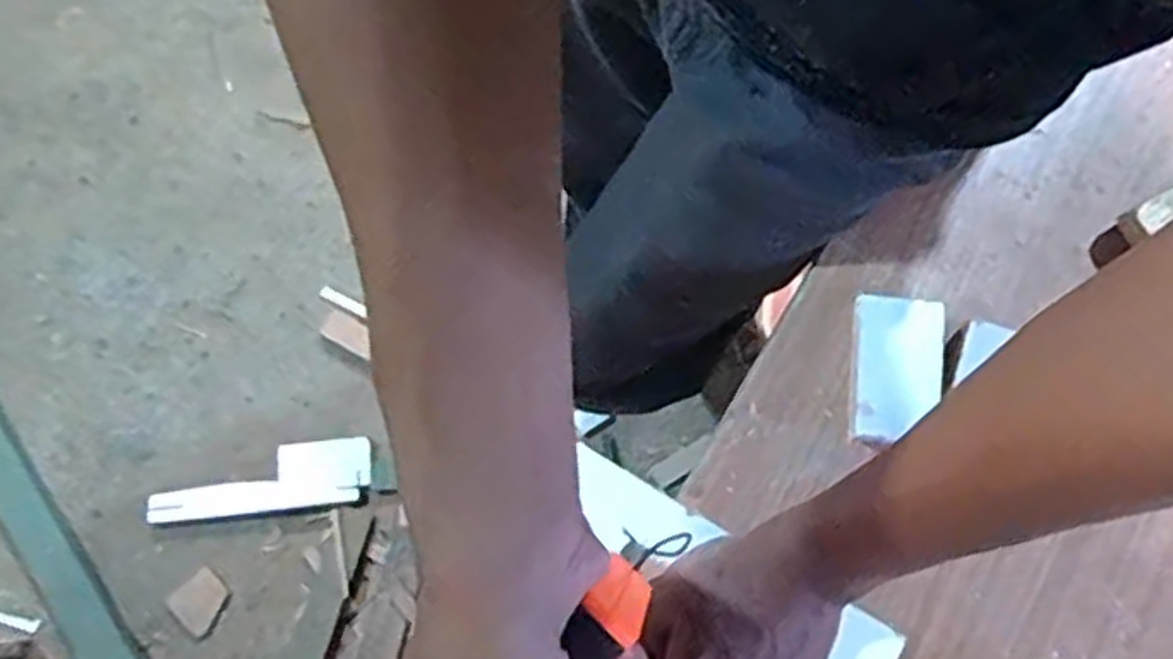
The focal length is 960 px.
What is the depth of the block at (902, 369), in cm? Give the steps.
Edge pixels: (896, 297), (890, 443)
True span ≈ 8.2 cm
Span in pixels = sqrt((896 - 890)^2 + (443 - 297)^2) = 146 px
Depth = focal length * true span / span in pixels = 960 * 8.2 / 146 = 53.9 cm
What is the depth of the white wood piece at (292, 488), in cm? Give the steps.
Edge pixels: (148, 496), (372, 472)
True span ≈ 28.9 cm
Span in pixels = sqrt((372 - 148)^2 + (496 - 472)^2) = 225 px
Depth = focal length * true span / span in pixels = 960 * 28.9 / 225 = 123.3 cm
